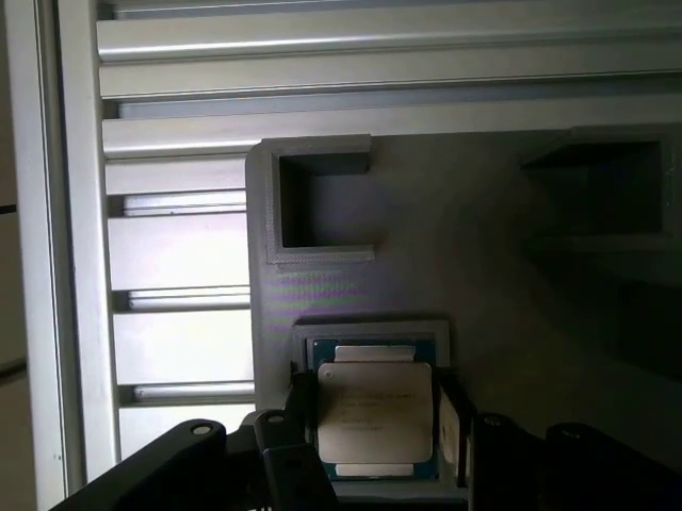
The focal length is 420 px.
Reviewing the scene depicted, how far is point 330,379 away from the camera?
0.155 metres

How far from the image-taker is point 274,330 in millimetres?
165

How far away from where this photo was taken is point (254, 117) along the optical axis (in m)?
0.169

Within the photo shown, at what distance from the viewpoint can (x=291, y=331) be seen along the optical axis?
164 mm

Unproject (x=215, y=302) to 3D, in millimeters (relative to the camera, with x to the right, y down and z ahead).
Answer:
(-52, 17, 174)

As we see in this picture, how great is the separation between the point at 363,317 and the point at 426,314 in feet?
0.081

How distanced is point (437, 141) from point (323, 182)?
0.047 meters

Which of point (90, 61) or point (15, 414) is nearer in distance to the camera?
point (90, 61)

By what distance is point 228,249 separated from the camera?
17.2cm

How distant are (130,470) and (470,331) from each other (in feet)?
0.409

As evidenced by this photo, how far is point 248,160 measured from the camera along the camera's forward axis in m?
0.167

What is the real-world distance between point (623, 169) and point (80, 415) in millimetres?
233

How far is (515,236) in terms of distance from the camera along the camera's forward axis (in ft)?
0.537

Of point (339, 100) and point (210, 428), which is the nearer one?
point (210, 428)

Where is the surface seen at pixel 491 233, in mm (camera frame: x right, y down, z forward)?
(58, -10, 164)

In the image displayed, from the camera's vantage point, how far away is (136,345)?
174mm

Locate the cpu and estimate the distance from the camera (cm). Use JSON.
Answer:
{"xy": [373, 409], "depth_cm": 15.4}

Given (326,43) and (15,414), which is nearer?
(326,43)
